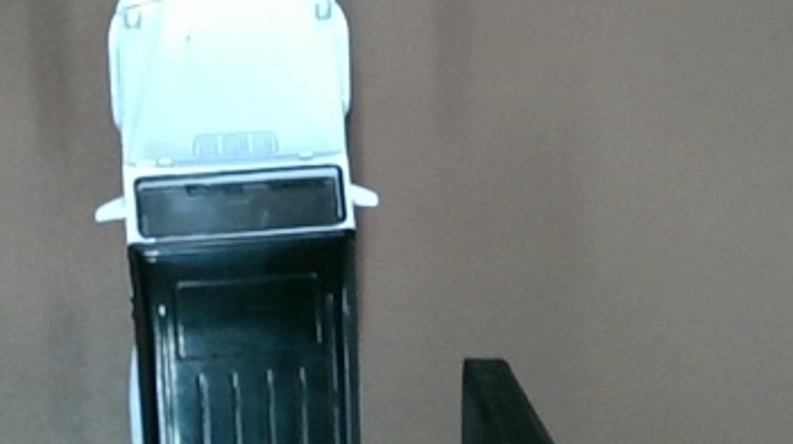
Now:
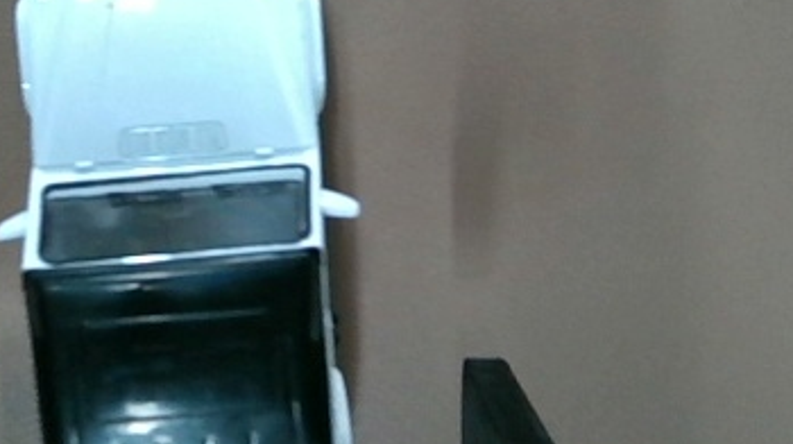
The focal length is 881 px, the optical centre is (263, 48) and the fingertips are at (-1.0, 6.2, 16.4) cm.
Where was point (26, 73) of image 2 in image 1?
[117, 90]
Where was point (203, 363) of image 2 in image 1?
[263, 316]
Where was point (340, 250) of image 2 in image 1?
[359, 227]
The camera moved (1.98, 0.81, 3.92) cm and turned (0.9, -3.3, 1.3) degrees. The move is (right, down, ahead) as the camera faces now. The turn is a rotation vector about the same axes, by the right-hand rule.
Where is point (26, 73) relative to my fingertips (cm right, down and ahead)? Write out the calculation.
Same point in image 1: (117, 90)
Lens distortion: small
With the camera's turn undone = (117, 90) rotated by (-0.9, 3.3, -1.3) degrees = (170, 106)
Shift in x = 170 - 26 = 144 px
Pixels from centre = 170 - 263 = -93 px
Depth = (focal length × move right - pixels from centre × move ahead) / shift = (881 × 1.98 - (-93) × 3.92) / 144 = (1744.38 - (-364.56)) / 144 = 2108.94 / 144 = 14.6 cm
Right of the camera = (x - centre x) × depth / focal length = (26 - 263) × 14.6 / 881 = -3.9 cm
Down from the camera = (y - centre y) × depth / focal length = (73 - 48) × 14.6 / 881 = 0.4 cm
From the fingertips = (right, down, depth) - fingertips = (-3.9, 0.4, 14.6) - (-1.0, 6.2, 16.4) = (-2.9, -5.8, -1.8) cm
Between the fingers? no
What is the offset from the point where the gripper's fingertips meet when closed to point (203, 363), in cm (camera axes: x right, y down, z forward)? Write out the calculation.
Same point in image 1: (263, 316)
Lens distortion: small
With the camera's turn undone = (263, 316) rotated by (-0.9, 3.3, -1.3) degrees = (320, 331)
Shift in x = 320 - 203 = 117 px
Pixels from centre = 320 - 263 = 57 px
Depth = (focal length × move right - pixels from centre × move ahead) / shift = (881 × 1.98 - 57 × 3.92) / 117 = (1744.38 - 223.44) / 117 = 1520.94 / 117 = 13.0 cm
Right of the camera = (x - centre x) × depth / focal length = (203 - 263) × 13.0 / 881 = -0.9 cm
Down from the camera = (y - centre y) × depth / focal length = (363 - 48) × 13.0 / 881 = 4.6 cm
From the fingertips = (right, down, depth) - fingertips = (-0.9, 4.6, 13.0) - (-1.0, 6.2, 16.4) = (0.1, -1.6, -3.4) cm
Between the fingers? no
